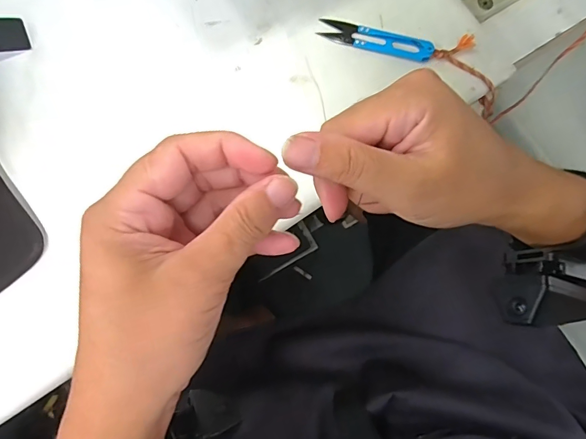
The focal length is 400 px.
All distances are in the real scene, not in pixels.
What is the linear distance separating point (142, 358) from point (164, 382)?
0.01 meters

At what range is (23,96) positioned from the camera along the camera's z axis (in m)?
0.35

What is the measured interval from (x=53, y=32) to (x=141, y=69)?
0.09m

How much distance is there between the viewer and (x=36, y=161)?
333 mm

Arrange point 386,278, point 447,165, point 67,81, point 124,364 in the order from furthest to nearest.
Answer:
point 386,278
point 67,81
point 447,165
point 124,364

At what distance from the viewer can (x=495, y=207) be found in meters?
0.21

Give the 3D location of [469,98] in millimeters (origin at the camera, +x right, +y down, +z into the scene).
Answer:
(159, -108, 367)

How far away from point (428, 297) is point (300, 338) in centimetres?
17.4

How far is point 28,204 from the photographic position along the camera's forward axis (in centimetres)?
31.9

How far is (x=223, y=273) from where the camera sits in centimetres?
17.3

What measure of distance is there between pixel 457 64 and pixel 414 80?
0.20 meters

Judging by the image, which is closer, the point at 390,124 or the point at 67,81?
the point at 390,124

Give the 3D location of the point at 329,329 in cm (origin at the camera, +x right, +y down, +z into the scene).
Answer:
(4.8, 14.7, 53.4)

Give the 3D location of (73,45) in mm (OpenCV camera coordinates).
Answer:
(-195, -154, 361)

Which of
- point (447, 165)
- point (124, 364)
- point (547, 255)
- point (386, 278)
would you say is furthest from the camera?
point (386, 278)

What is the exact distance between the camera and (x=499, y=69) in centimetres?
36.9

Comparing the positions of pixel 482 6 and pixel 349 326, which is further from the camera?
pixel 349 326

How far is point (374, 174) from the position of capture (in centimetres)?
18.9

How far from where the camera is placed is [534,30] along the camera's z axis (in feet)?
1.36

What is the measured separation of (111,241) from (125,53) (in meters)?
0.26

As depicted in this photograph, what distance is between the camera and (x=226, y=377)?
45.1 centimetres

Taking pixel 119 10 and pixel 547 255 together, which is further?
pixel 119 10

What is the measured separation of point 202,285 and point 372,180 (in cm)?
9.1
